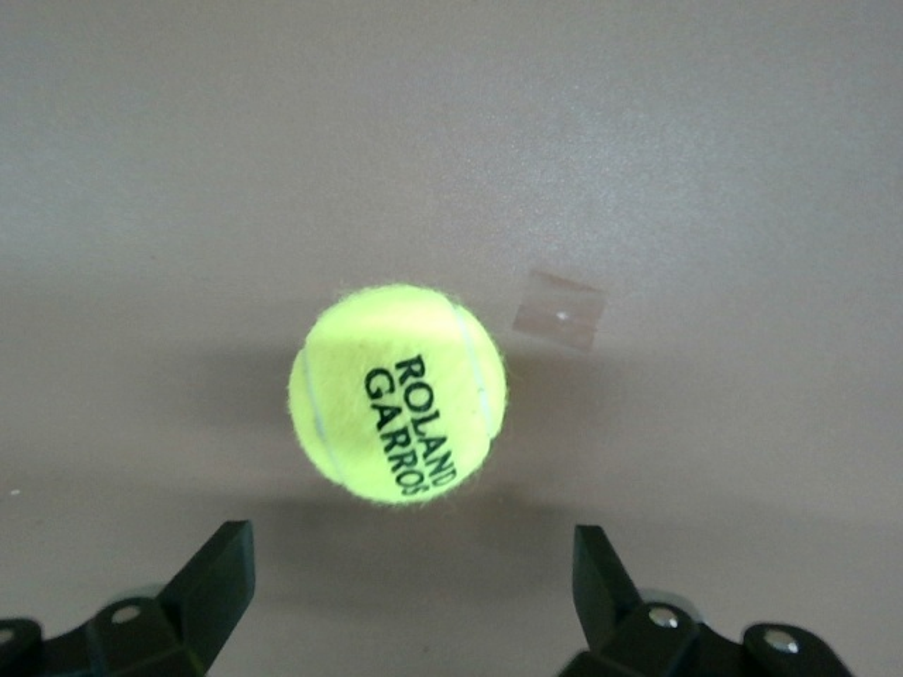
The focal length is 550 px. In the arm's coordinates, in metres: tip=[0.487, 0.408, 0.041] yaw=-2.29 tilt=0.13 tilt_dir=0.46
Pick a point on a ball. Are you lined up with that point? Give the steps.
Ball: at (398, 394)
Going straight down, the gripper lands at: (439, 489)
Error right in the picture ≈ -0.003 m
Error up in the picture ≈ 0.047 m
Picture right, in the arm's axes = (cos(yaw), sin(yaw)) = (cos(-2.29), sin(-2.29)) = (-0.659, -0.752)
Picture up, in the arm's axes = (-sin(yaw), cos(yaw)) = (0.752, -0.659)
Move = error right × picture right + error up × picture up = -0.003 × (-0.659, -0.752) + 0.047 × (0.752, -0.659) = (0.037, -0.029) m
Goal = tip + move = (0.487, 0.408) + (0.037, -0.029) = (0.524, 0.379) m
Distance to move = √(0.037² + (-0.029)²) = 0.047 m
Lined up (within 0.02 m)? 0.047 ≥ 0.02, so no
